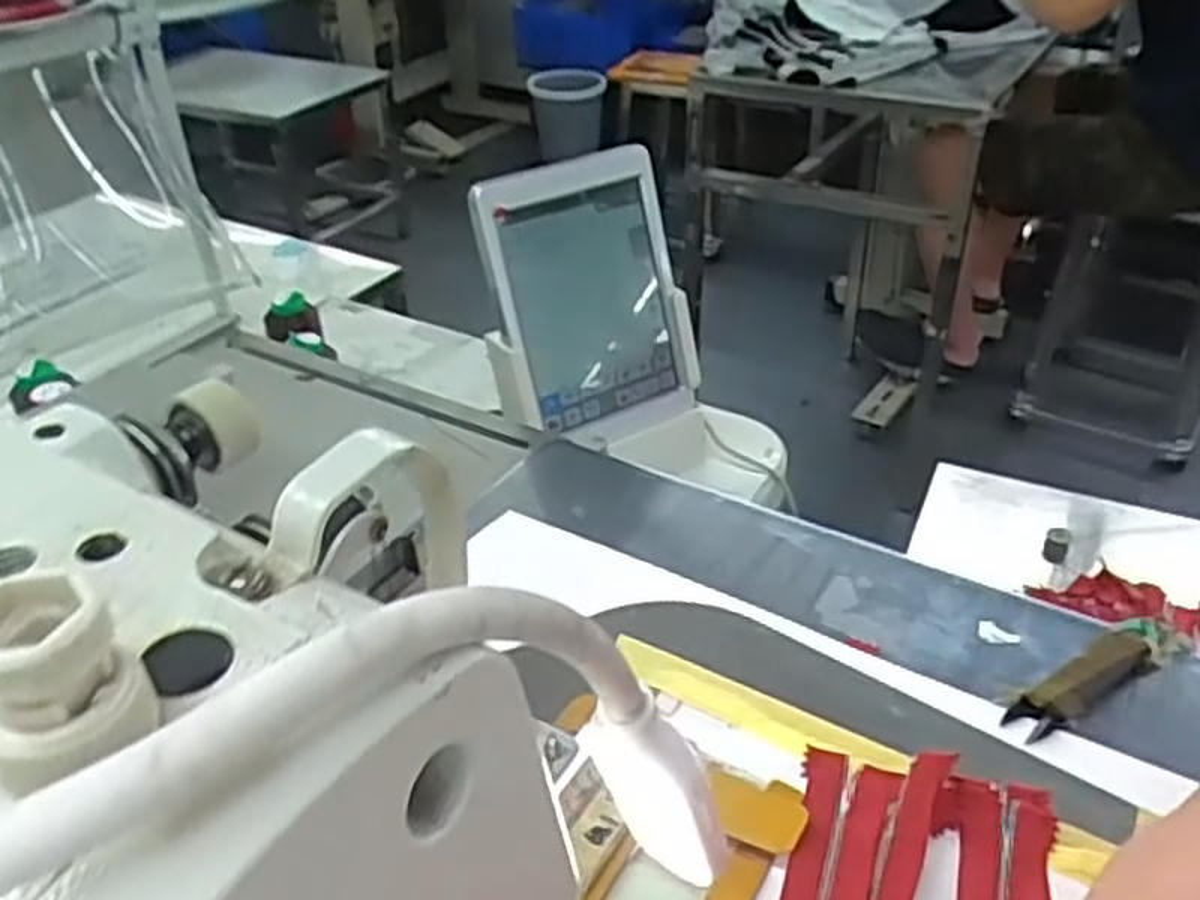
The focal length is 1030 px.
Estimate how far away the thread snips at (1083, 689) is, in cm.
47.5
